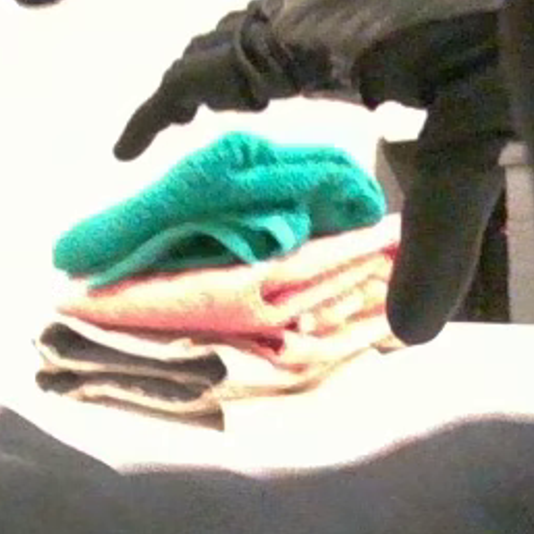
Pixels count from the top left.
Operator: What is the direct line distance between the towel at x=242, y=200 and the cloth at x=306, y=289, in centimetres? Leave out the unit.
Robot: 7.0
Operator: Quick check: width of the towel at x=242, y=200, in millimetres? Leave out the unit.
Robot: 70
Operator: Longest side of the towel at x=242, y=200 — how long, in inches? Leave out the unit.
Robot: 8.7
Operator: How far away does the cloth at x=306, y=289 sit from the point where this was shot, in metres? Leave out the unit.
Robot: 0.505
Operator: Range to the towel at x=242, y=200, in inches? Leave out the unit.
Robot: 19.2
